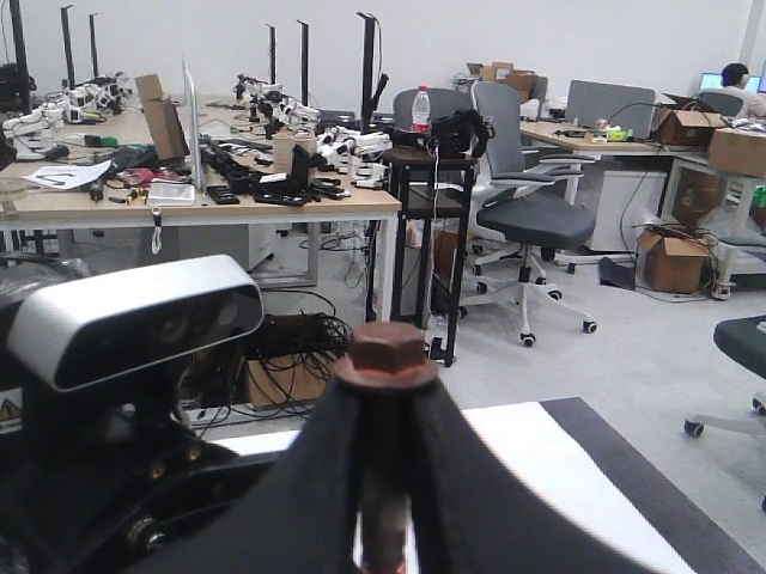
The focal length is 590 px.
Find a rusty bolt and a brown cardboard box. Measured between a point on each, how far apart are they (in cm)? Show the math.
Rusty bolt: at (387, 358), depth ≈ 10.2 cm
Brown cardboard box: at (299, 382), depth ≈ 189.5 cm
Offset across the image ≈ 46.2 cm
Depth offset = 189.5 - 10.2 = 179.3 cm
Distance = √(offset across the image² + depth offset²) = √(46.2² + 179.3²) = 185.2 cm
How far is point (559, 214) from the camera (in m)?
2.679
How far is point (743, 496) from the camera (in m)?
1.696
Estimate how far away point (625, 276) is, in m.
3.327
